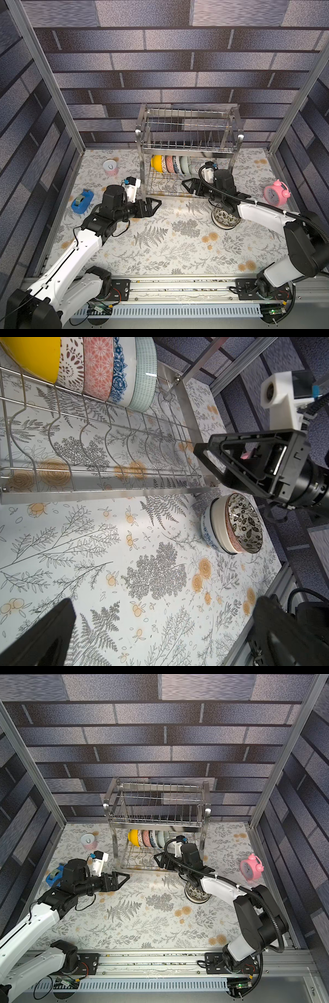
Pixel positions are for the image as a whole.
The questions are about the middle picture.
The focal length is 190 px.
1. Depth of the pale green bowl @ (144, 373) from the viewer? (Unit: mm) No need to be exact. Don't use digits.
Two hundred seventy-nine millimetres
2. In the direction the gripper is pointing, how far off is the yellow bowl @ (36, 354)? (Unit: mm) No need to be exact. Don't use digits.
One hundred ninety-one millimetres
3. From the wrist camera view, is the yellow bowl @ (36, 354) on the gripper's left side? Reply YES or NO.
YES
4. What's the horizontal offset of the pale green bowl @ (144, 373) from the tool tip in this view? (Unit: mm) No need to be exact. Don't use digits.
Twenty-six millimetres to the left
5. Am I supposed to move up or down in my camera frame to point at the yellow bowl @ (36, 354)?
Up
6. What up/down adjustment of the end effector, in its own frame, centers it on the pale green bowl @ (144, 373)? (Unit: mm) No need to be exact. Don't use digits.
One hundred twenty-two millimetres up
